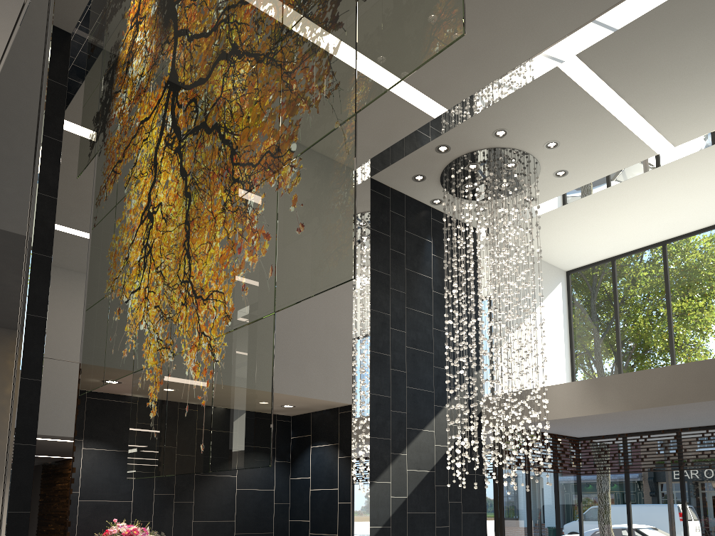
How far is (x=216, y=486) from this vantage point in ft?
23.8

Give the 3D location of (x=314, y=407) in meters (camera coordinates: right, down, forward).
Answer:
(-0.55, 1.75, 7.63)

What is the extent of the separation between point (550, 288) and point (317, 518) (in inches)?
245

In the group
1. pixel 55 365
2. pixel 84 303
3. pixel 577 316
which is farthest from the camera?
pixel 577 316

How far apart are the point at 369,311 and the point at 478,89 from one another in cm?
280

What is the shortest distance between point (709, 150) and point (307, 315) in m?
5.38

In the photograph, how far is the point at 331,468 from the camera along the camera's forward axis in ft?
24.2

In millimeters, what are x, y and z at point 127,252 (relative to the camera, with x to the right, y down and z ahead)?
(-1321, -80, 3646)

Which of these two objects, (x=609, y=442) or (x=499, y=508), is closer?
(x=499, y=508)

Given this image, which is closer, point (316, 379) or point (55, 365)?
point (55, 365)

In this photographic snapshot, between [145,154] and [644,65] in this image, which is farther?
[644,65]

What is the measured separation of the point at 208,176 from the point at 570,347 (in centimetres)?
957

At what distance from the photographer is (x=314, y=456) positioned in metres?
7.69

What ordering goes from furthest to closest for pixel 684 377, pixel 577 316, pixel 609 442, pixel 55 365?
pixel 577 316, pixel 609 442, pixel 684 377, pixel 55 365

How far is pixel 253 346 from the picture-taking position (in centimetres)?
234

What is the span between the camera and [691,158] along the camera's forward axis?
831 cm

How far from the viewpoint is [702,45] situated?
6557 millimetres

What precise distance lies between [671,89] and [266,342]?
254 inches

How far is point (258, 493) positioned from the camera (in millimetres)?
7583

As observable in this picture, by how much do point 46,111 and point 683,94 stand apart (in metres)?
6.43

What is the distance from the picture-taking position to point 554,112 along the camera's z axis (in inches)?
295

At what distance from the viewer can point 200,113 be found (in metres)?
3.21

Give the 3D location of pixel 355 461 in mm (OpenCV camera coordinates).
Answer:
(-26, 2317, 7161)
